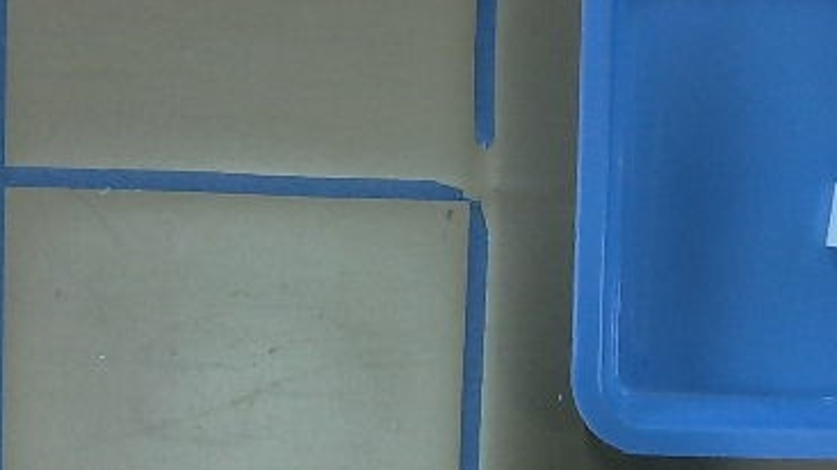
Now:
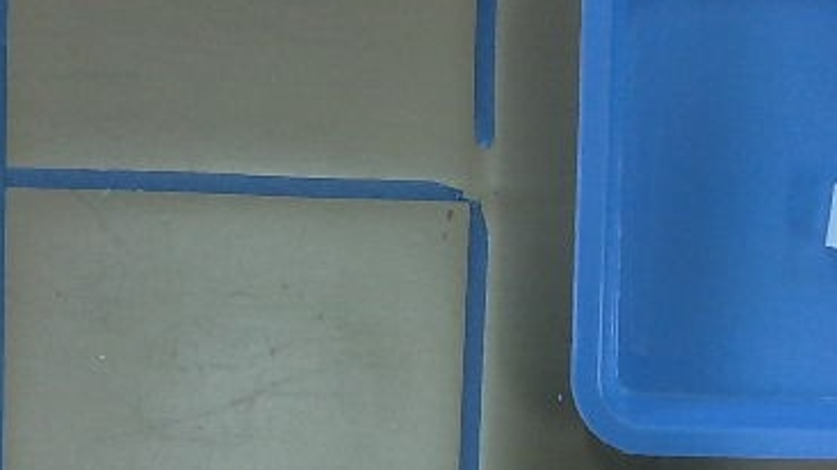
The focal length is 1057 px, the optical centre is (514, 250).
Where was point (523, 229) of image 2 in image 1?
[523, 228]
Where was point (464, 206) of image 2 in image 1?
[464, 205]
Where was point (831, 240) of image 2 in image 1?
[832, 240]
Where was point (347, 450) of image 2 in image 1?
[347, 450]
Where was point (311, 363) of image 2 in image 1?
[310, 363]
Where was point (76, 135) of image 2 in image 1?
[75, 135]
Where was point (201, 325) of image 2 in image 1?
[201, 324]
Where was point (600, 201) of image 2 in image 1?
[600, 201]
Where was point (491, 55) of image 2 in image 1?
[491, 55]
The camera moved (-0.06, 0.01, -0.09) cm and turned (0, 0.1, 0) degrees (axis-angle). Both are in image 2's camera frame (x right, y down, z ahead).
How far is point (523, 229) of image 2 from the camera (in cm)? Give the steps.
Same point in image 1: (523, 228)
Lens distortion: small
With the camera's turn undone = (523, 228) rotated by (0, -0.1, 0) degrees = (521, 228)
Disparity in x = 521 - 523 = -2 px, too small to triangulate
Estimated depth ~ 53.6 cm
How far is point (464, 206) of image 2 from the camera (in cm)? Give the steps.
Same point in image 1: (464, 205)
Lens distortion: small
With the camera's turn undone = (464, 205) rotated by (0, -0.1, 0) degrees = (462, 205)
Disparity in x = 462 - 464 = -2 px, too small to triangulate
Estimated depth ~ 53.5 cm
